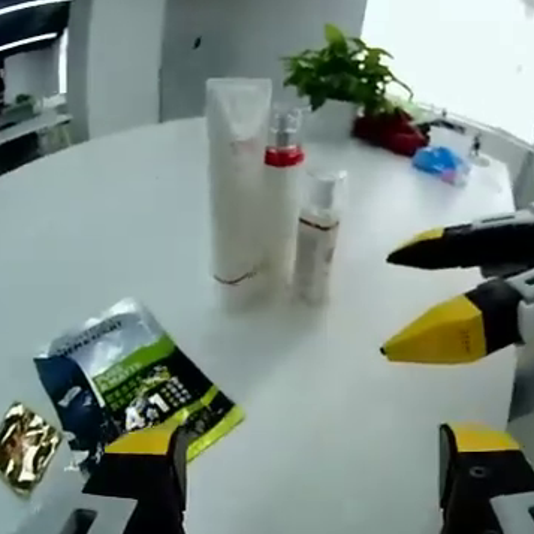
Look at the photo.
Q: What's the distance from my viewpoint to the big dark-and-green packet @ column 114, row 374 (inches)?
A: It's roughly 7.9 in from the lens.
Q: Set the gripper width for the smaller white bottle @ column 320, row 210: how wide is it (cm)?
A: I'd put it at 2.9 cm.
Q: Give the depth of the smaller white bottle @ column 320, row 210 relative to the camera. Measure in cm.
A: I'd estimate 23.4 cm.
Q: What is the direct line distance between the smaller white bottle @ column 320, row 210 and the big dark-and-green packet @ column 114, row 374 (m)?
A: My estimate is 0.200 m.
